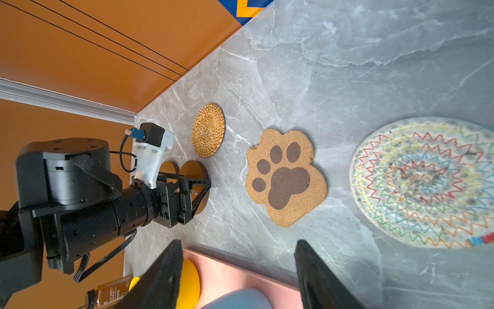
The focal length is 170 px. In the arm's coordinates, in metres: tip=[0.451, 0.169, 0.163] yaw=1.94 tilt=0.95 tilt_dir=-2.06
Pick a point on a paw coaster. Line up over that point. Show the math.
Paw coaster: pixel (285, 183)
Where the gripper would land: (324, 215)
Offset right in the image ~ -0.043 m
Offset up in the image ~ 0.034 m
Image right, in the arm's axes = (cos(yaw), sin(yaw)) = (cos(1.94), sin(1.94)) = (-0.361, 0.933)
Image up, in the arm's axes = (-sin(yaw), cos(yaw)) = (-0.933, -0.361)
Move = offset right * image right + offset up * image up = -0.043 * (-0.361, 0.933) + 0.034 * (-0.933, -0.361) = (-0.016, -0.052) m
Goal = tip + move = (0.451, 0.169) + (-0.016, -0.052) = (0.435, 0.117) m
Distance to move = sqrt((-0.016)**2 + (-0.052)**2) = 0.054 m
Lined up before moving (within 0.02 m)? 0.054 >= 0.02, so no
